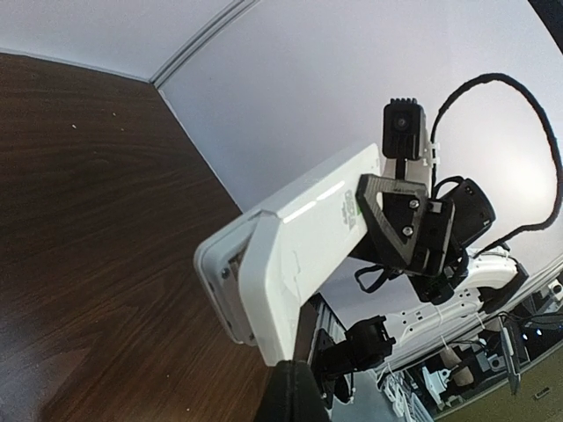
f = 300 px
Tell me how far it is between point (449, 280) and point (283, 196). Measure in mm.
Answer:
About 269 millimeters, straight-line.
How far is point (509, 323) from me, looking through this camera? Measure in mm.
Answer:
576 millimeters from the camera.
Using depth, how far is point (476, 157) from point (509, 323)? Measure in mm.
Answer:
approx 424 millimeters
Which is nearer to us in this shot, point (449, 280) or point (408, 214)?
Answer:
I'd say point (408, 214).
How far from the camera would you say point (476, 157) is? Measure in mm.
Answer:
Depth: 584 millimeters.
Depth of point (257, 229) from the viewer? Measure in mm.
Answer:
114 millimeters.
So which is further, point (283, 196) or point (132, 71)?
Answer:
It's point (132, 71).
